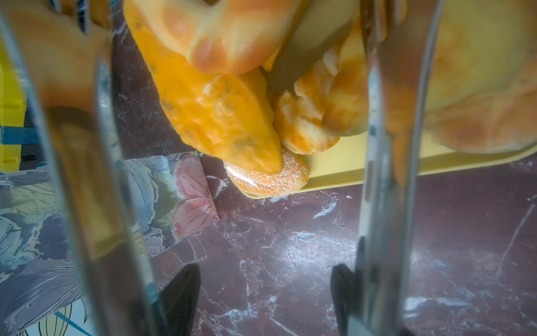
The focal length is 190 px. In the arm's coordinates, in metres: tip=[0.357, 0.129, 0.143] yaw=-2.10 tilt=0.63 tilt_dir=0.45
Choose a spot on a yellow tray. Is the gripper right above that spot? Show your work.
Yellow tray: at (336, 166)
Going straight down, the gripper lands at: (328, 201)
Error right in the image ~ 0.008 m
Error up in the image ~ 0.037 m
Image right, in the arm's axes = (cos(yaw), sin(yaw)) = (cos(-2.10), sin(-2.10)) = (-0.505, -0.863)
Image up, in the arm's axes = (-sin(yaw), cos(yaw)) = (0.863, -0.505)
Move = error right * image right + error up * image up = 0.008 * (-0.505, -0.863) + 0.037 * (0.863, -0.505) = (0.028, -0.026) m
Target = tip + move = (0.357, 0.129) + (0.028, -0.026) = (0.385, 0.103) m
Length of the move = sqrt(0.028**2 + (-0.026)**2) = 0.038 m
Lined up (within 0.02 m)? 0.038 >= 0.02, so no
